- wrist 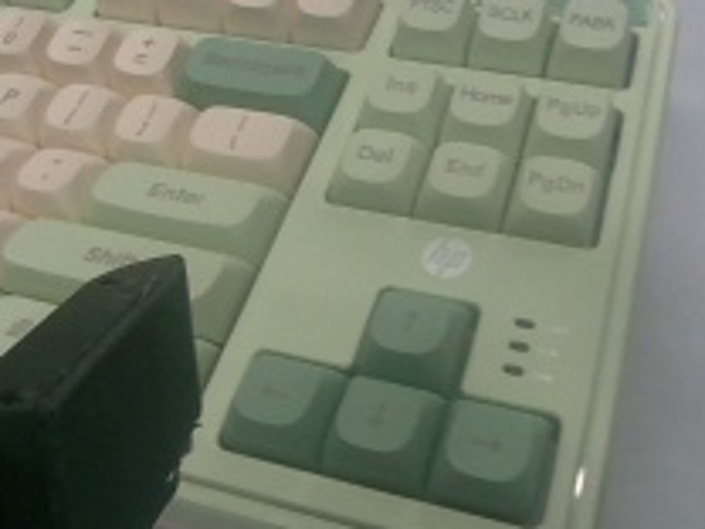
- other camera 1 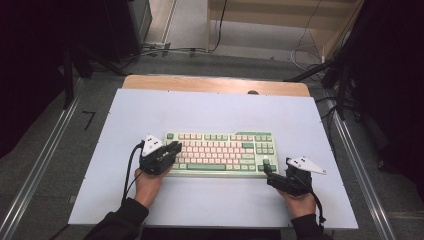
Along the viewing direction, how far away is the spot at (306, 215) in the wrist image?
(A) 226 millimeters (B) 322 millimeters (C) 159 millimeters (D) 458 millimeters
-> C
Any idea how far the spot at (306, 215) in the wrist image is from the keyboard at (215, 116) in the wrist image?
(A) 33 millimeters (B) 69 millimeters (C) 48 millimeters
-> A
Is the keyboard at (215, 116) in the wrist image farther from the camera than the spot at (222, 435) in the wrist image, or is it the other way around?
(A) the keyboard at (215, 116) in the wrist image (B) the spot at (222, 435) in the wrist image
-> A
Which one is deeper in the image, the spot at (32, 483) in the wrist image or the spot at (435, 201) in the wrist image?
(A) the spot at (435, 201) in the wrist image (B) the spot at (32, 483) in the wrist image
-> A
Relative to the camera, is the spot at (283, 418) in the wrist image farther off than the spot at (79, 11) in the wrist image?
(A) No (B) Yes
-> A
